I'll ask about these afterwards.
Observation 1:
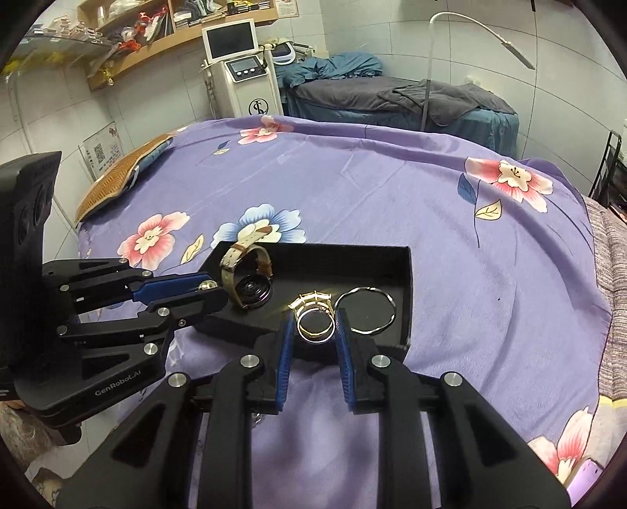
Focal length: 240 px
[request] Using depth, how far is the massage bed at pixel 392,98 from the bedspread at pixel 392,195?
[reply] Somewhere around 69.5 cm.
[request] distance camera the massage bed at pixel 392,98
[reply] That's 74.7 cm.
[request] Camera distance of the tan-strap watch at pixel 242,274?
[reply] Approximately 26.3 cm.
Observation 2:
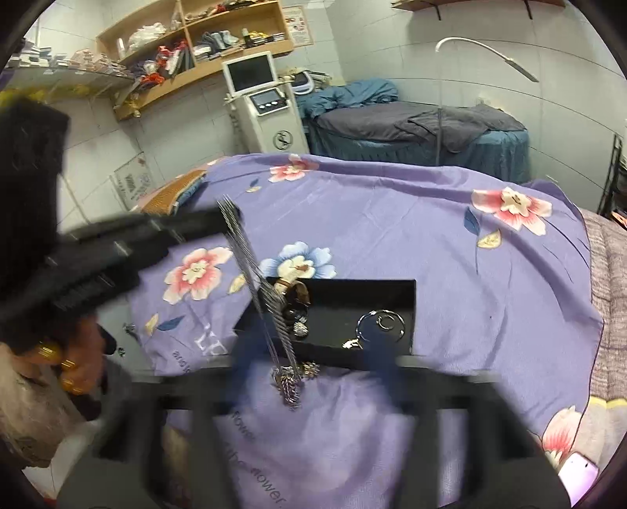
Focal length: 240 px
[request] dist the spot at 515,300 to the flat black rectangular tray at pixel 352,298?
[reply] I get 20.7 cm.
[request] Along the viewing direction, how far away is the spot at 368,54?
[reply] Looks like 163.1 cm.
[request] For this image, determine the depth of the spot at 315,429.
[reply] I'd say 18.2 cm.
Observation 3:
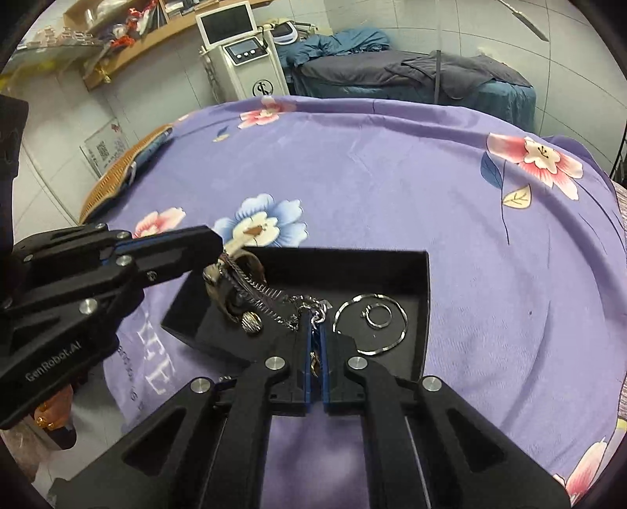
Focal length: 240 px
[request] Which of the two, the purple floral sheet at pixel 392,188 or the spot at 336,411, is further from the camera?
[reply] The purple floral sheet at pixel 392,188, it's more distant.
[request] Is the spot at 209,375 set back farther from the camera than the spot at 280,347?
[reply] yes
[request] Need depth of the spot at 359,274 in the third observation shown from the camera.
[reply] It's 18.3 cm away.
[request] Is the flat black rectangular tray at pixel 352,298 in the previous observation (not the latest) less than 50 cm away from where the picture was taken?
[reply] yes
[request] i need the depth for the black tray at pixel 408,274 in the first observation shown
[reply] It's 18.1 cm away.
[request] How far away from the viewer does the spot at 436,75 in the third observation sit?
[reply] About 52.7 cm.
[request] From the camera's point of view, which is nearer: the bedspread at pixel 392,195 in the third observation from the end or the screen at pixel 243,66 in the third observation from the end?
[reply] The bedspread is closer.
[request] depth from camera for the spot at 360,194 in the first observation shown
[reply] Somewhere near 33.7 cm.
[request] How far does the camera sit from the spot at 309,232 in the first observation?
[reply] Depth: 30.0 cm.
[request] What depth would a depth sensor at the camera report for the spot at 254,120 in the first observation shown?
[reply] That's 63.4 cm.
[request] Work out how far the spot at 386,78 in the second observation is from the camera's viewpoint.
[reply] About 162.1 cm.
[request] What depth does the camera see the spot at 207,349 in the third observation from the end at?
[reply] That's 20.1 cm.
